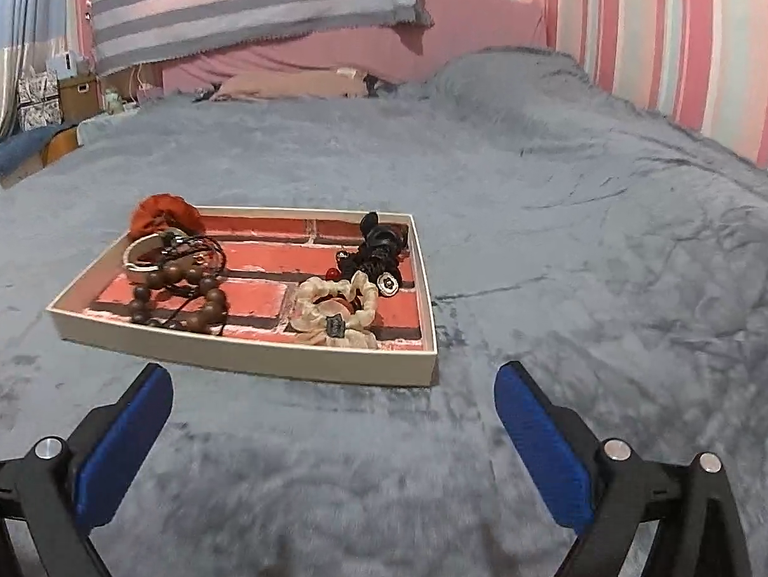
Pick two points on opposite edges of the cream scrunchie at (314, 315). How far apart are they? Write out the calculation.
True span ≈ 6.5 cm
Opposite edges: (293, 309), (375, 310)
Span in pixels = √((375 − 293)² + (310 − 309)²) = 82 px
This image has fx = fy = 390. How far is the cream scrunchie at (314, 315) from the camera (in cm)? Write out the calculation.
Distance = focal length × true span ÷ span in pixels = 390 × 6.5 ÷ 82 = 30.9 cm
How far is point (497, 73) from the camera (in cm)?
132.2
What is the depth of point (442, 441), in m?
0.228
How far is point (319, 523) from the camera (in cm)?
18.2
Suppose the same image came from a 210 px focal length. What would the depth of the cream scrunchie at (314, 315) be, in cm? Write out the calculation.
Distance = focal length × true span ÷ span in pixels = 210 × 6.5 ÷ 82 = 16.6 cm
